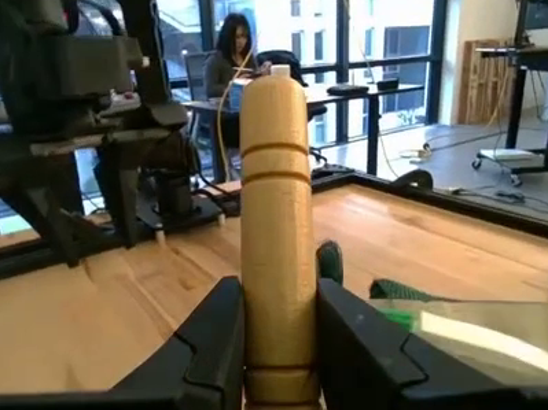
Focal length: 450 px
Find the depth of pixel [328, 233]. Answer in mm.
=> 674mm
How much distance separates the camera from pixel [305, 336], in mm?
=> 93mm
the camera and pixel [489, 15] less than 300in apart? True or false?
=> true
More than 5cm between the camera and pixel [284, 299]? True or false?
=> true
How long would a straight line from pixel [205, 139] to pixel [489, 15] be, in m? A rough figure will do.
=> 4.16m
